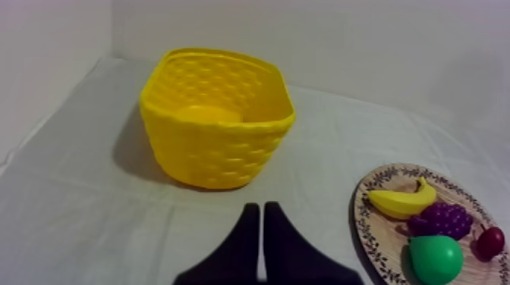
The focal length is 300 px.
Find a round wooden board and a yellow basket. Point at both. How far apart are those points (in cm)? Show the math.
Round wooden board: at (383, 235), depth: about 36.6 cm
Yellow basket: at (213, 152), depth: about 33.3 cm
Offset in the image plane: about 25.4 cm
Depth offset = 36.6 - 33.3 = 3.3 cm
Total distance = sqrt(offset in the image plane^2 + depth offset^2) = sqrt(25.4^2 + 3.3^2) = 25.6 cm
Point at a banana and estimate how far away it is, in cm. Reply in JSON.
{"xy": [399, 204], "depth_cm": 38.1}
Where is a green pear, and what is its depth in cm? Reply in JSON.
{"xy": [436, 252], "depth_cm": 29.1}
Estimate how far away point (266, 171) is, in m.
0.439
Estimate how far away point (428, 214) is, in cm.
35.8
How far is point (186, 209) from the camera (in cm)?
35.3
